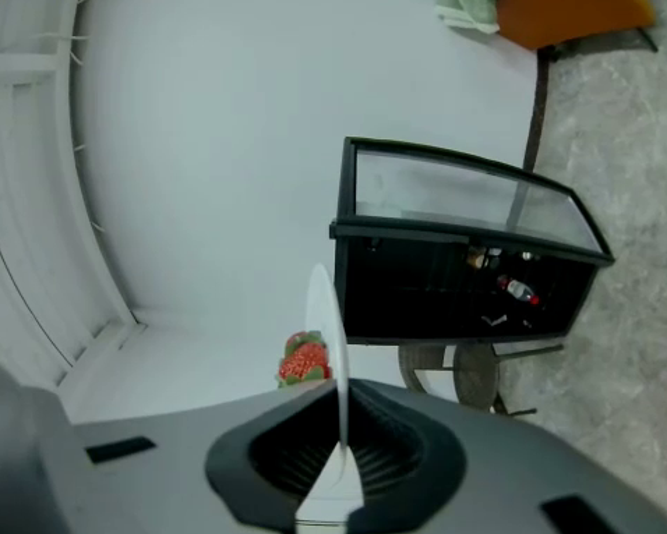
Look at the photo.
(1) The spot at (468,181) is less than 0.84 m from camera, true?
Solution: Yes
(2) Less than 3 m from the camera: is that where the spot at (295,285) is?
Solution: Yes
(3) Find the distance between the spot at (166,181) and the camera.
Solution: 0.942 m
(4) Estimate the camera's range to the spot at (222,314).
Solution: 1.353 m
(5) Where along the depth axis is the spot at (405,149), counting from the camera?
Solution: 0.600 m
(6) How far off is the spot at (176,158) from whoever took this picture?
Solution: 0.884 m
